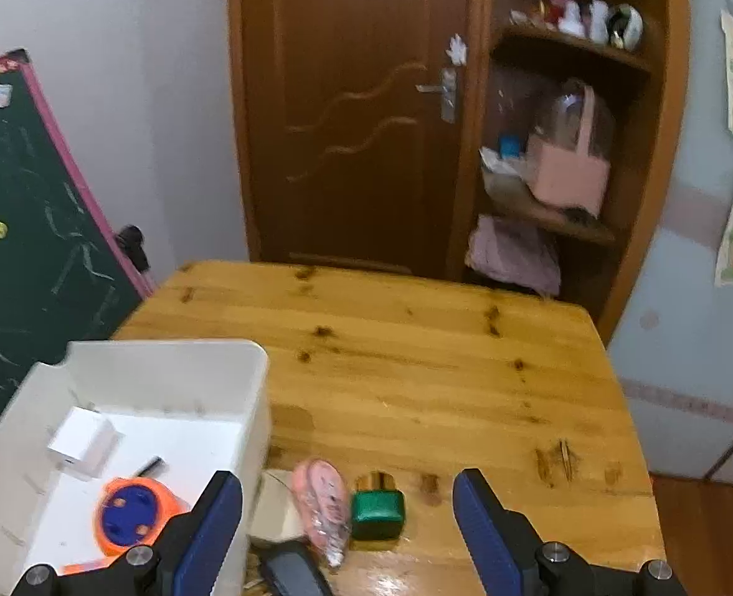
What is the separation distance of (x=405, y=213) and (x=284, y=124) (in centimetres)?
57.4

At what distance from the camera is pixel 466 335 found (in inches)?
18.03

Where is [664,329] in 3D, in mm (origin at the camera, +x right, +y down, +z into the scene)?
(716, 32, 720)

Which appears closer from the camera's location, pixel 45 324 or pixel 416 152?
pixel 45 324

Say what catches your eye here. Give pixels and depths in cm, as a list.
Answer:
- wooden table (406,372): 40.0 cm

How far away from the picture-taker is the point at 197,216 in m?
1.254

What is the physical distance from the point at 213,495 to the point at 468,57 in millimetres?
1357

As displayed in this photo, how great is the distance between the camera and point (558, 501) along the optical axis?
0.267m

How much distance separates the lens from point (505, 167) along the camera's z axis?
1.049 metres

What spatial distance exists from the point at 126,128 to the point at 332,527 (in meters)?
1.091

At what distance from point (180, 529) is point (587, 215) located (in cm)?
94.8

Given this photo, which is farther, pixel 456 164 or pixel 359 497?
pixel 456 164

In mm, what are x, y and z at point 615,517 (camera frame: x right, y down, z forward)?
(228, 179, 247)

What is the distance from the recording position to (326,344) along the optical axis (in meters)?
0.435

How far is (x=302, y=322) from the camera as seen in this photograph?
0.471 metres

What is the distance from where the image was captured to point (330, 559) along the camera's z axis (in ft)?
0.708

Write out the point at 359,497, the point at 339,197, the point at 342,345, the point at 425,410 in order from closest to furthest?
the point at 359,497 < the point at 425,410 < the point at 342,345 < the point at 339,197

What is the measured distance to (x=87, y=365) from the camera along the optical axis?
0.302 m
